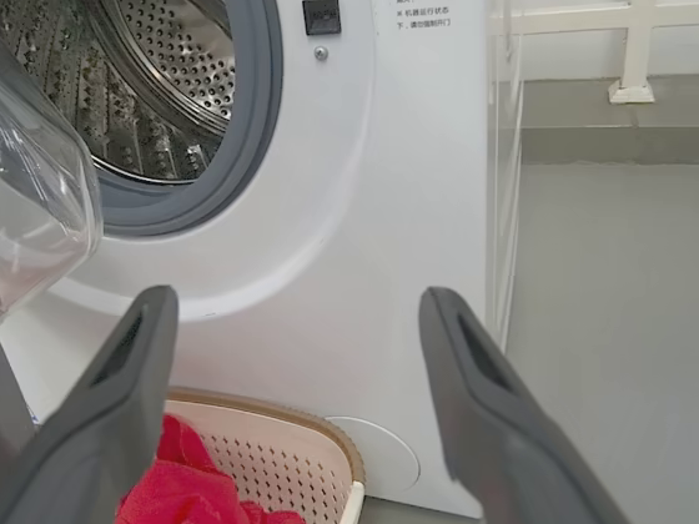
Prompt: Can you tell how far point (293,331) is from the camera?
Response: about 509 mm

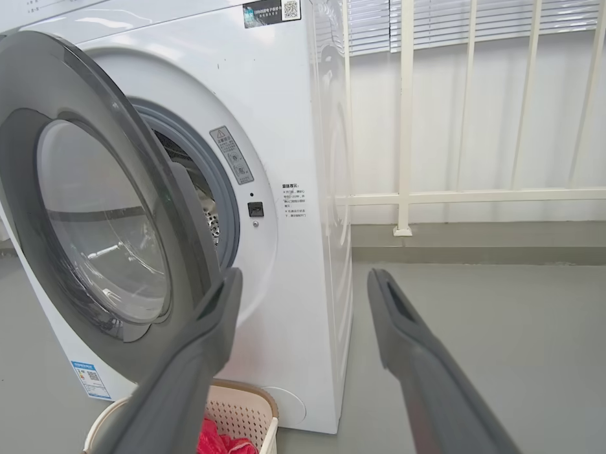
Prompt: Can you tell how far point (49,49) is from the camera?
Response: about 322 mm

